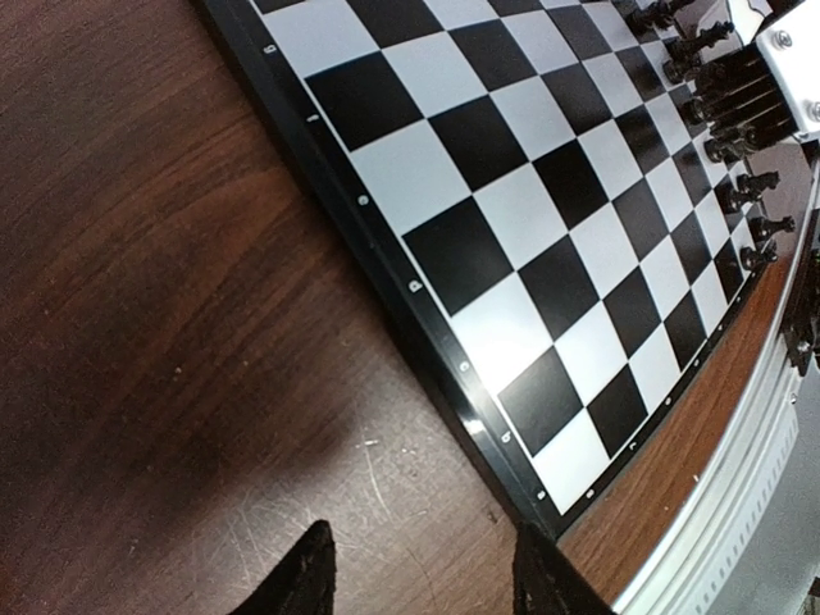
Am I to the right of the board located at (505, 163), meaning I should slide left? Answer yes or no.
no
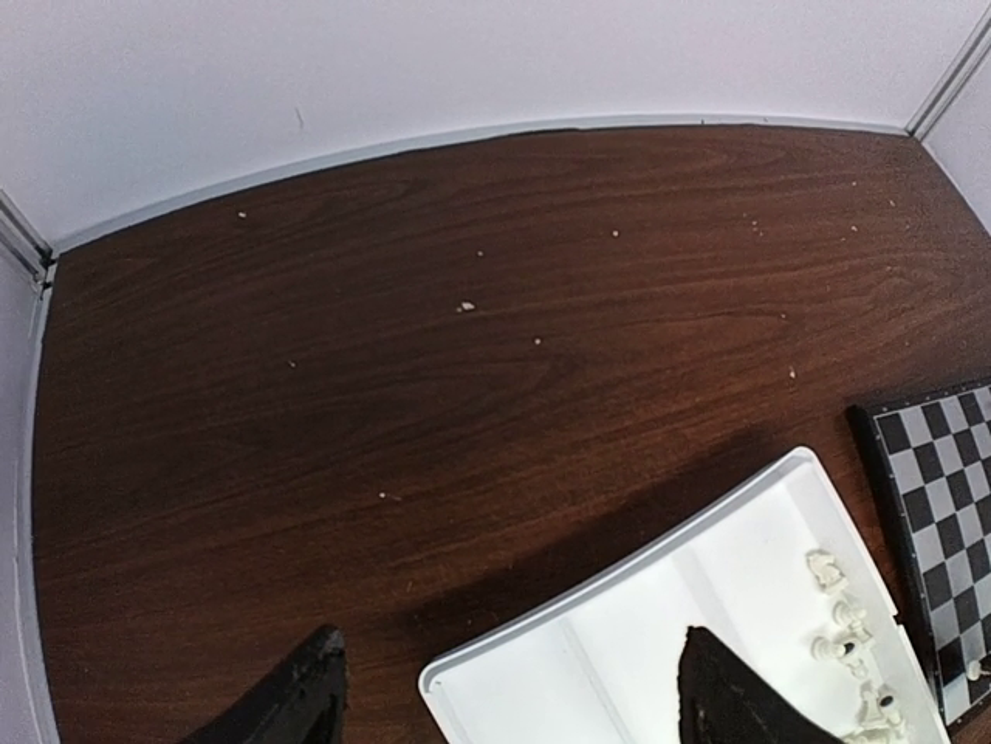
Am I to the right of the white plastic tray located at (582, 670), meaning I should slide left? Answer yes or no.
no
